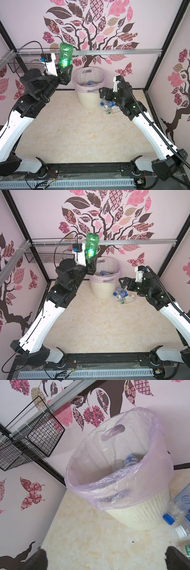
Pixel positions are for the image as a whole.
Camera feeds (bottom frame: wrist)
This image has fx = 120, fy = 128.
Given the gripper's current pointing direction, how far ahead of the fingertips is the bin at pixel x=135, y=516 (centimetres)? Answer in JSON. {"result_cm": 20.7}
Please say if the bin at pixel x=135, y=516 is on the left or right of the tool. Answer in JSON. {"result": "right"}
